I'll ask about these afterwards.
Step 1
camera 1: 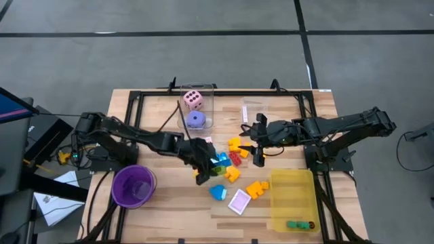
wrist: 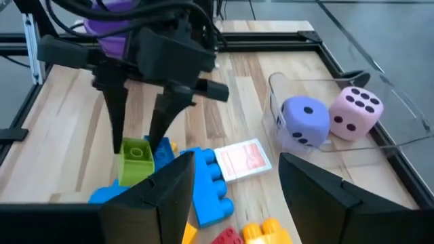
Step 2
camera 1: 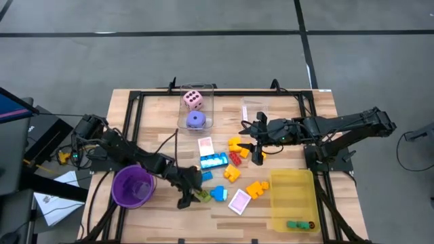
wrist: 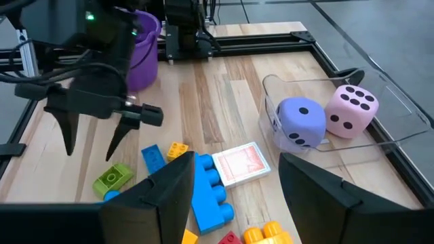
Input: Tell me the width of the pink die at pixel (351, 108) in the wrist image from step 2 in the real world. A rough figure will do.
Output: 0.08m
